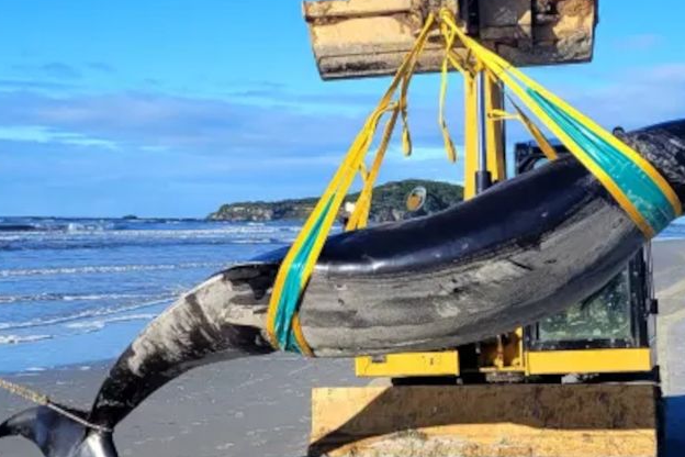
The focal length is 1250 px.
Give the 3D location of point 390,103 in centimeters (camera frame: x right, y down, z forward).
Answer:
(27, -70, 701)

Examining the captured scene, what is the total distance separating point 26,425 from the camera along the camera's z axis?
7.51 meters

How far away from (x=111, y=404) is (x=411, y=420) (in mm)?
2095

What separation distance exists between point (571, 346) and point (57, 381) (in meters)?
7.79

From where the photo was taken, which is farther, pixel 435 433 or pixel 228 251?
pixel 228 251

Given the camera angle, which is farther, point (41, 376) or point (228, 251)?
point (228, 251)

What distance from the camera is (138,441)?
36.2ft

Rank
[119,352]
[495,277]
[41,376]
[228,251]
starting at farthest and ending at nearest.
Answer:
[228,251]
[119,352]
[41,376]
[495,277]

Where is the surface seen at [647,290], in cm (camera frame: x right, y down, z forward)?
(207, 42, 868)

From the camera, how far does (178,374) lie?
7.01m

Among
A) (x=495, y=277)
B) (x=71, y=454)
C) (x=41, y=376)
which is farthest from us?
(x=41, y=376)

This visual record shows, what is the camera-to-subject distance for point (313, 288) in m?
6.21

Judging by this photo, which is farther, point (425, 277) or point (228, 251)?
point (228, 251)

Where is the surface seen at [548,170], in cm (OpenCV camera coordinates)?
(100, -28, 617)

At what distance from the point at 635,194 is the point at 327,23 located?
112 inches

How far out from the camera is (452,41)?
23.4 ft

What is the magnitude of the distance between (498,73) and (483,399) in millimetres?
2663

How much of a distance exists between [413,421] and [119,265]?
31066 millimetres

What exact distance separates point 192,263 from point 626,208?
34.5 metres

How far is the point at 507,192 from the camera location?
6143 mm

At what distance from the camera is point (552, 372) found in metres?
8.52

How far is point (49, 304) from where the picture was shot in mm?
24790

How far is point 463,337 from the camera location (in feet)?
20.2
